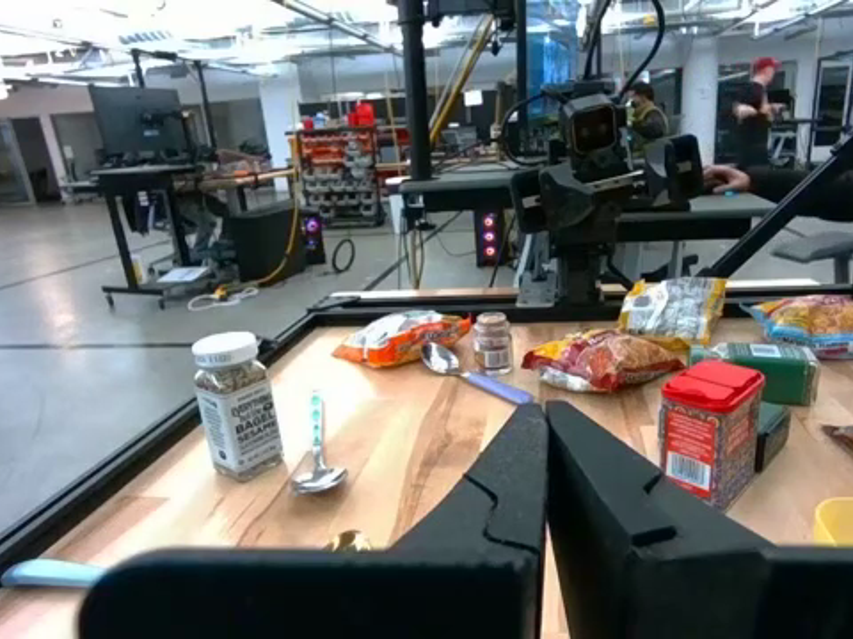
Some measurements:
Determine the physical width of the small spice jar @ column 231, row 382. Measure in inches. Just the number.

2.1

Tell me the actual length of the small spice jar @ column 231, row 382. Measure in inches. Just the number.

4.5

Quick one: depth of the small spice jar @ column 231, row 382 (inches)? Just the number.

16.8

